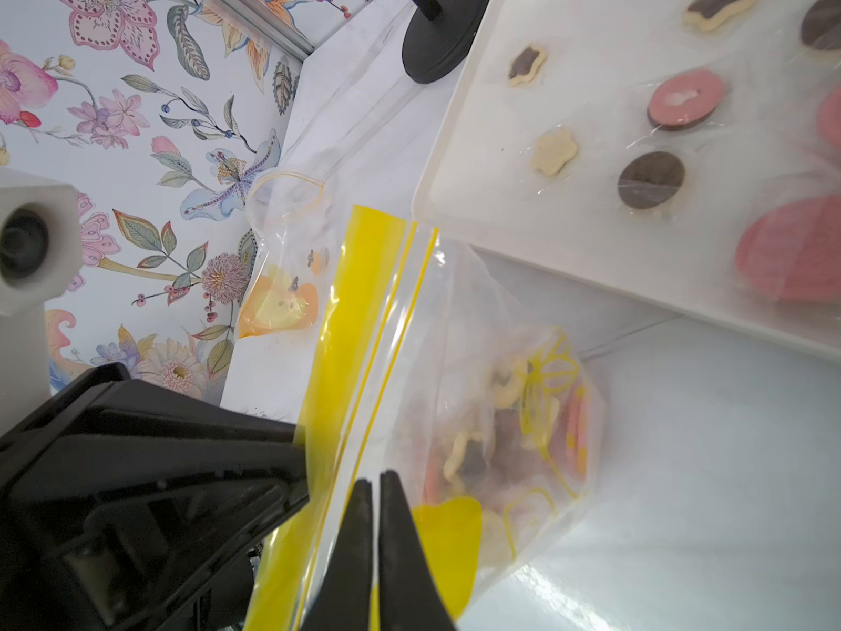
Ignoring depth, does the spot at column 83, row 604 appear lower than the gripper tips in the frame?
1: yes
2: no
1

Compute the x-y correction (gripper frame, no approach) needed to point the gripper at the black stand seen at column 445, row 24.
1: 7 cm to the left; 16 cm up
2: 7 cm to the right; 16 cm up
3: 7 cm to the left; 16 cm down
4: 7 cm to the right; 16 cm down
2

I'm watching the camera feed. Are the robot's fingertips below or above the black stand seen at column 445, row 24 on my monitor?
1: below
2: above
1

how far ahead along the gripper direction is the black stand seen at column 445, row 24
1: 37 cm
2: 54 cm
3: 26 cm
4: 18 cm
1

